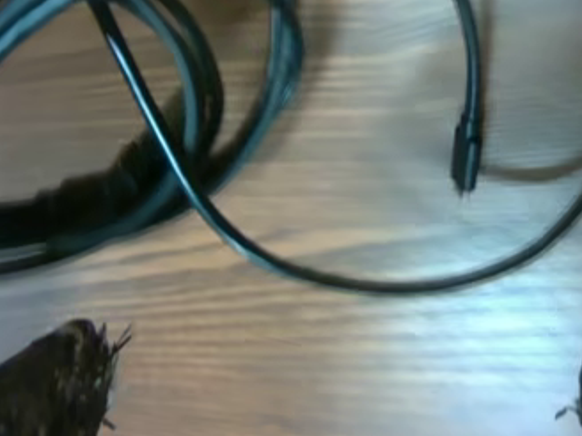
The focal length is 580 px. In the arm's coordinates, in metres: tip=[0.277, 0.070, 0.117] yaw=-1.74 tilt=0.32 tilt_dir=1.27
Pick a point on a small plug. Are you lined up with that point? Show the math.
Small plug: pixel (467, 137)
Where the gripper would land: (466, 113)
Offset right in the picture ≈ 0.001 m
Offset up in the picture ≈ -0.009 m
Picture right, in the arm's axes = (cos(yaw), sin(yaw)) = (cos(-1.74), sin(-1.74)) = (-0.168, -0.986)
Picture up, in the arm's axes = (-sin(yaw), cos(yaw)) = (0.986, -0.168)
Move = offset right × picture right + offset up × picture up = 0.001 × (-0.168, -0.986) + (-0.009) × (0.986, -0.168) = (-0.009, 0.001) m
Goal = tip + move = (0.277, 0.070) + (-0.009, 0.001) = (0.268, 0.071) m
Length of the move = √((-0.009)² + 0.001²) = 0.009 m
Lined up (within 0.02 m)? 0.009 < 0.02, so yes
